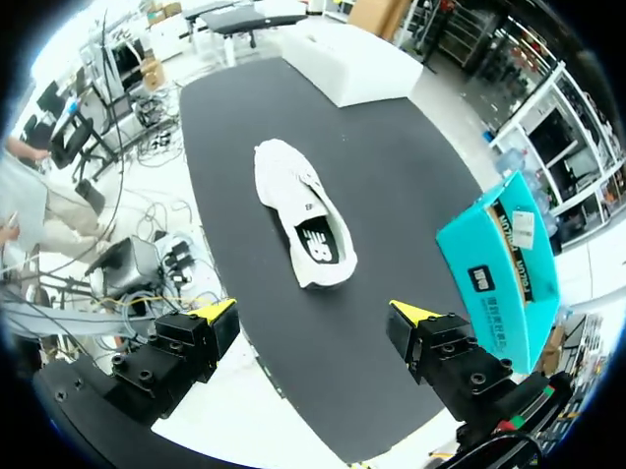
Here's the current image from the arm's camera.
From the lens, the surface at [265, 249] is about 35cm away.
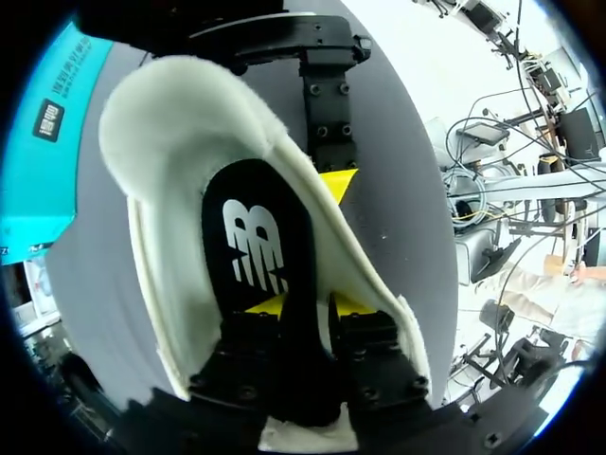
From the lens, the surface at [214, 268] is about 10cm away.
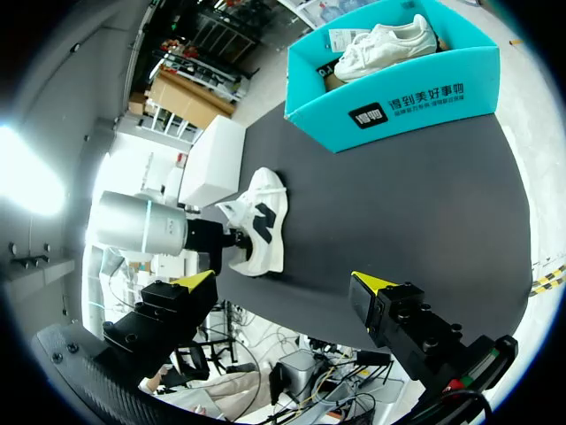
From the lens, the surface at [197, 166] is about 69cm away.
